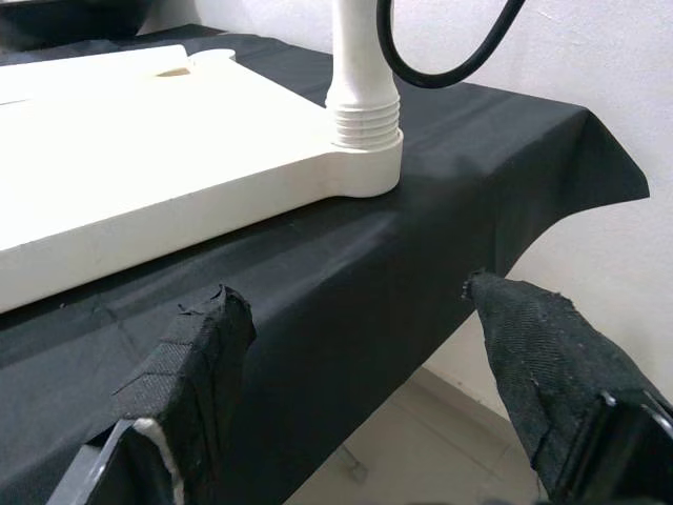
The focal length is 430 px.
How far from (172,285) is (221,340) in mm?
131

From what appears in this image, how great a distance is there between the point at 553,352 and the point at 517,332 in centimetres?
1.1

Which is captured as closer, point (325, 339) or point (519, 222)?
point (325, 339)

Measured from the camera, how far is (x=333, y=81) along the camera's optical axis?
23.3 cm

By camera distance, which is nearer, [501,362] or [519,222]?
[501,362]

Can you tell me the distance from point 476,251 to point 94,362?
0.762 ft

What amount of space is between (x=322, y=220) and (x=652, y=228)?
1.314ft

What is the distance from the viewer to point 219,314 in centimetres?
8.5

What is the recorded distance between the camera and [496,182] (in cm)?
29.2

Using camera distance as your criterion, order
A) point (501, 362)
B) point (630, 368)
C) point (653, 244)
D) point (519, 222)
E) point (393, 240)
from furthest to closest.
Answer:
point (653, 244) > point (519, 222) > point (393, 240) > point (501, 362) > point (630, 368)

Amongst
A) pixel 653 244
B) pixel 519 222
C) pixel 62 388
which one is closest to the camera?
pixel 62 388

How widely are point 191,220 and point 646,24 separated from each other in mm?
429

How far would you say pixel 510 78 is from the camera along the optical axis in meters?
0.475

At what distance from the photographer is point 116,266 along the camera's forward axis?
0.672ft

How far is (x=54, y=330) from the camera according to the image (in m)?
0.180

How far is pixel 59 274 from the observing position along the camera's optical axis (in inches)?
7.57

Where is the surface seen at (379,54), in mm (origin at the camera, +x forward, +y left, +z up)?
(221, -20, 104)

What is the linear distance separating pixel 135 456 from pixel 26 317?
0.546 ft

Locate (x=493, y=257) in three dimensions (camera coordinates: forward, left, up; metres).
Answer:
(0.309, -0.112, -0.003)

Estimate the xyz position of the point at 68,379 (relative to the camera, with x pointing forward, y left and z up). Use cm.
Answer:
(16.0, 10.4, -4.8)

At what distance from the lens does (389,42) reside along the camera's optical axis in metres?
0.202

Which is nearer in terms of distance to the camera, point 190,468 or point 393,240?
point 190,468

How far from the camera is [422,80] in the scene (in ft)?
0.714
